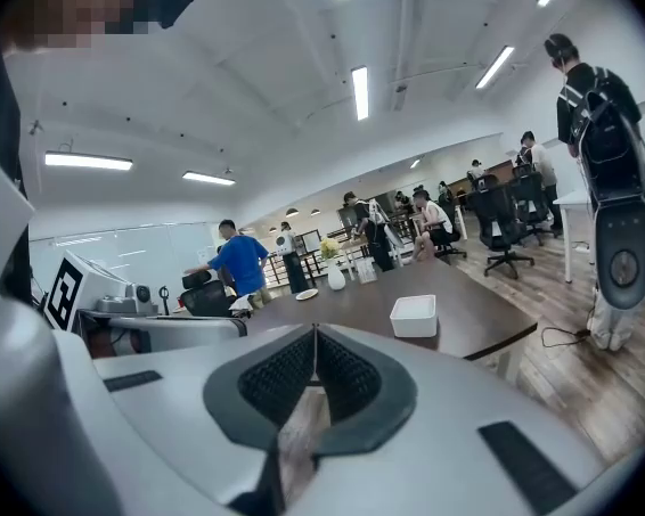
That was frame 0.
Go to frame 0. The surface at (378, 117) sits 308 cm from the camera.
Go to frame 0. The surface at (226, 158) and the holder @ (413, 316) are 446 cm apart.
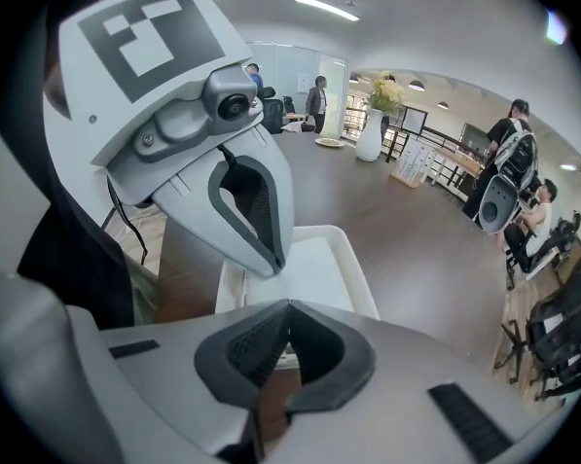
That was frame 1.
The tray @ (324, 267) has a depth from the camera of 14 cm.
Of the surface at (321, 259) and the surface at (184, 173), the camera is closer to the surface at (184, 173).
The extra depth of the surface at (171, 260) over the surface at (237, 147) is 11 cm.
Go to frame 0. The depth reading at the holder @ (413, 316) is 46 cm.
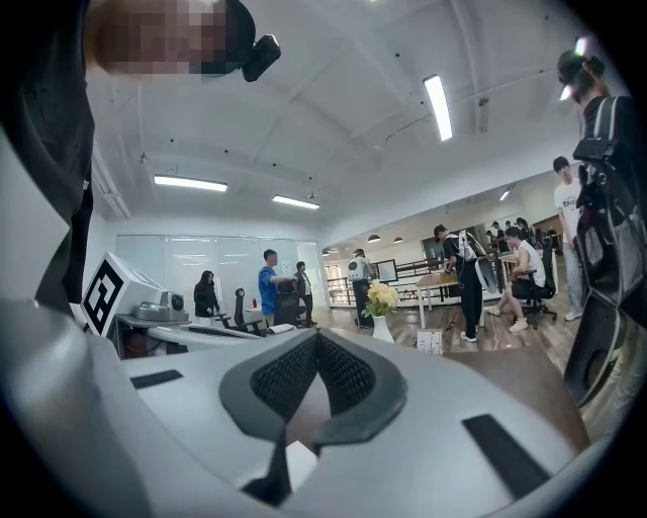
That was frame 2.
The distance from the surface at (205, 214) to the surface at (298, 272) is 256 cm.
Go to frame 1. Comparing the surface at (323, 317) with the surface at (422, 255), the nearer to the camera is the surface at (323, 317).
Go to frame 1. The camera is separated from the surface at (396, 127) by 197 cm.
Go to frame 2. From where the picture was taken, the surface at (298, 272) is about 344 cm away.
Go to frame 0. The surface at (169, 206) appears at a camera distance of 282 cm.
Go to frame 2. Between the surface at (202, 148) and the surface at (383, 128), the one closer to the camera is the surface at (202, 148).
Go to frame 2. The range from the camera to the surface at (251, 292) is 319 cm.
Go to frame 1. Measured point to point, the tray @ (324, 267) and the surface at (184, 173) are 14 cm apart.
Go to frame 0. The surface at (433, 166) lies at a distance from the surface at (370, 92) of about 294 cm.
